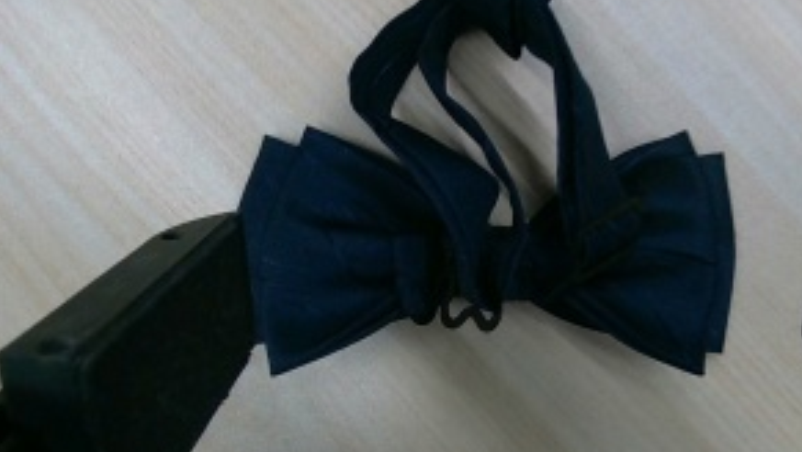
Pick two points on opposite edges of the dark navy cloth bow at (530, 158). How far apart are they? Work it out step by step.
True span: about 11.3 cm
Opposite edges: (260, 158), (720, 158)
Span in pixels = 720 - 260 = 460 px
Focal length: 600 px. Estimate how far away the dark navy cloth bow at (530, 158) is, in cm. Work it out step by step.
Distance from the camera = focal length * true span / span in pixels = 600 * 11.3 / 460 = 14.7 cm
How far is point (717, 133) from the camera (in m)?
0.151
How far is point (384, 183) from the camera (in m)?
0.143
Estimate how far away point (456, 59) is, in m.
0.147
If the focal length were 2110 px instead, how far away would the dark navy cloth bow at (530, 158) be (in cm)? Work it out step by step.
Distance from the camera = focal length * true span / span in pixels = 2110 * 11.3 / 460 = 51.8 cm
